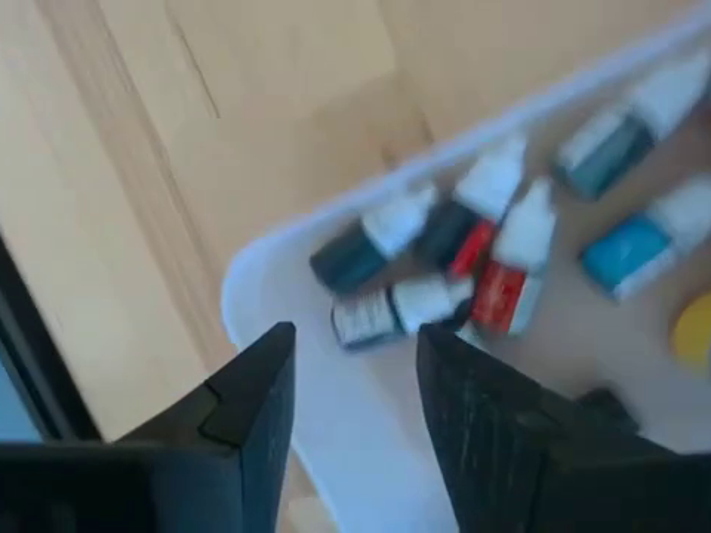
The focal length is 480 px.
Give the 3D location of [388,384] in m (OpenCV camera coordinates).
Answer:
(0.013, 0.046, 0.189)

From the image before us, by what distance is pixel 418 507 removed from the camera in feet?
0.660

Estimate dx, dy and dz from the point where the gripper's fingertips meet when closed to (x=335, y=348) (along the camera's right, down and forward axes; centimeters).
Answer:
(-0.9, 1.4, 7.7)

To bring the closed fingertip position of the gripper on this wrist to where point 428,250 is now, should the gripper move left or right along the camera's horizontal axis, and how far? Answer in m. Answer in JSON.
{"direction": "right", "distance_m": 0.023}

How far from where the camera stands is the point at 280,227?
0.181 meters

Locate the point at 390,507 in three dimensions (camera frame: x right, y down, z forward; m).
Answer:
(0.014, 0.101, 0.202)

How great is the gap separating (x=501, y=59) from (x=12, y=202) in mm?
203

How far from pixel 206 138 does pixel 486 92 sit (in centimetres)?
10.1

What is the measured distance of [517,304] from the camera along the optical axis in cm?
16.2

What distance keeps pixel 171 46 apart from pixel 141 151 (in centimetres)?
4.1

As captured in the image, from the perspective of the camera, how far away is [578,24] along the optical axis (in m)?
0.153

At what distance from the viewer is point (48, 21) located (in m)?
0.174

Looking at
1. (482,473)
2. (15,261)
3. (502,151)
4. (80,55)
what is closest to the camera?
(482,473)

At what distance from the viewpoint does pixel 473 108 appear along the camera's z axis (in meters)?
0.164

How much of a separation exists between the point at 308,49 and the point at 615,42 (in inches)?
3.81

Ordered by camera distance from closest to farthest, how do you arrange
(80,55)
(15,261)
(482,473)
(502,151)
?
(482,473) → (502,151) → (80,55) → (15,261)

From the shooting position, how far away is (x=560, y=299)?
0.174m

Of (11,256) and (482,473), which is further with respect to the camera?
(11,256)

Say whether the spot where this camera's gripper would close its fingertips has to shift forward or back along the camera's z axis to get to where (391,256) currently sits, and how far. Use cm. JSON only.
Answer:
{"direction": "forward", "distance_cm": 5.4}

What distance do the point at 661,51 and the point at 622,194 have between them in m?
0.044

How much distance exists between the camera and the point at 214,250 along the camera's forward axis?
18.8cm

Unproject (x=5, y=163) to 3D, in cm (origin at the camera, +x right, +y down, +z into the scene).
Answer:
(-15.0, -4.4, 19.1)

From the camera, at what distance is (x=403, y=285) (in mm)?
170

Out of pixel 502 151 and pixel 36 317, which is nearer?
pixel 502 151

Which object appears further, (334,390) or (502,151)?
(334,390)

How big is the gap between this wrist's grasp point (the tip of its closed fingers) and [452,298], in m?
0.062

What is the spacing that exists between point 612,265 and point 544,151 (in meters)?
0.043
